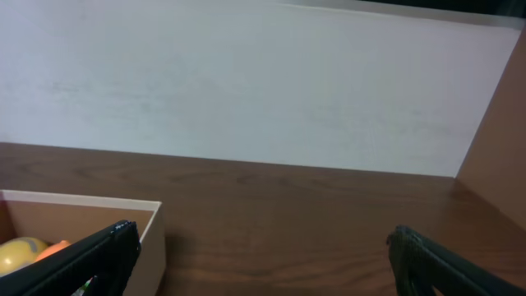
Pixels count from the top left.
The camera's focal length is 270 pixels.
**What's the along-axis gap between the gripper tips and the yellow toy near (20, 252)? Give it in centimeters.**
12.9 centimeters

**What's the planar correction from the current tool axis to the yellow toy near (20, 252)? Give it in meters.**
0.247 meters left and 0.140 meters down

